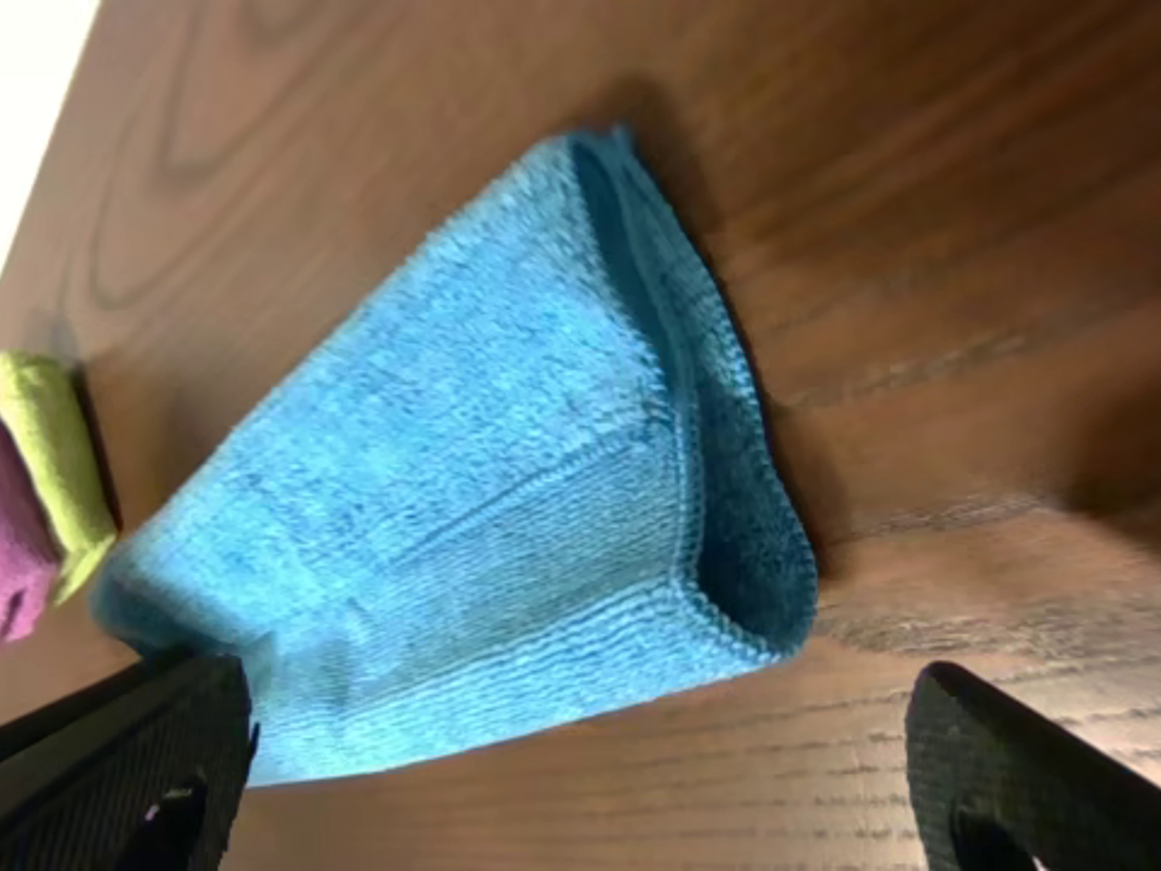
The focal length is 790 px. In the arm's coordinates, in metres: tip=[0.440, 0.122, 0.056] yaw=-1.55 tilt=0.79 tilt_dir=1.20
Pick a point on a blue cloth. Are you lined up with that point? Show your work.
Blue cloth: pixel (480, 540)
Going straight down, the gripper lands at: (812, 588)
Gap right in the picture ~ -0.083 m
Gap up in the picture ~ -0.006 m (measured parallel to the ground, though from here the point appears above the landing spot)
Picture right, in the arm's axes = (cos(yaw), sin(yaw)) = (cos(-1.55), sin(-1.55)) = (0.021, -1.000)
Picture up, in the arm's axes = (-sin(yaw), cos(yaw)) = (1.000, 0.021)
Move = gap right * picture right + gap up * picture up = -0.083 * (0.021, -1.000) + (-0.006) * (1.000, 0.021) = (-0.008, 0.083) m
Goal = tip + move = (0.440, 0.122) + (-0.008, 0.083) = (0.432, 0.205) m
Distance to move = sqrt((-0.008)**2 + 0.083**2) = 0.083 m
Lined up (within 0.02 m)? 0.083 >= 0.02, so no
